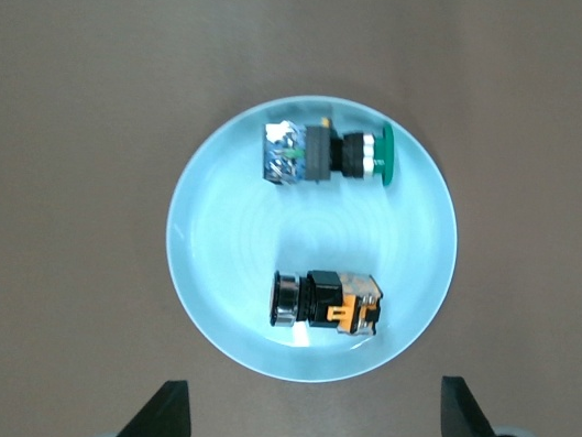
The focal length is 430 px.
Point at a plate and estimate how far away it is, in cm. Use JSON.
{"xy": [419, 246], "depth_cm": 28.8}
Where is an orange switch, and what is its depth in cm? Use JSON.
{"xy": [325, 301], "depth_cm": 25.5}
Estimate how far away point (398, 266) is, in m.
0.29
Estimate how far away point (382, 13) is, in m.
0.27
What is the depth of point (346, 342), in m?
0.29
